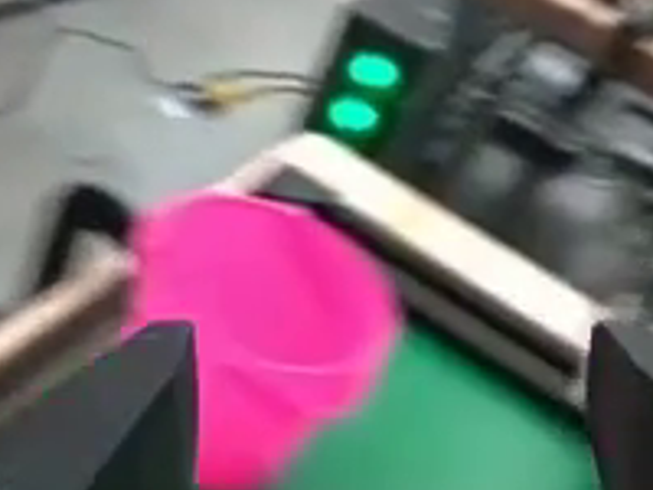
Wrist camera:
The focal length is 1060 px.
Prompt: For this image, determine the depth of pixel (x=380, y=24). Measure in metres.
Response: 2.25 meters

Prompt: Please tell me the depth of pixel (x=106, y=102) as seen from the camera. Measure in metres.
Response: 2.57 meters

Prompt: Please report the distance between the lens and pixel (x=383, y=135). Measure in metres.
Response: 2.32 meters

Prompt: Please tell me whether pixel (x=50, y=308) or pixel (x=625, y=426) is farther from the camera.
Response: Pixel (x=50, y=308)

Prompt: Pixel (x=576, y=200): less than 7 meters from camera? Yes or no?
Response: Yes

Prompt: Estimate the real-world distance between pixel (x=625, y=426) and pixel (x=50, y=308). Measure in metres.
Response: 0.60 meters

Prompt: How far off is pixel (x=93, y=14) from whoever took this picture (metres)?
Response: 2.90 meters

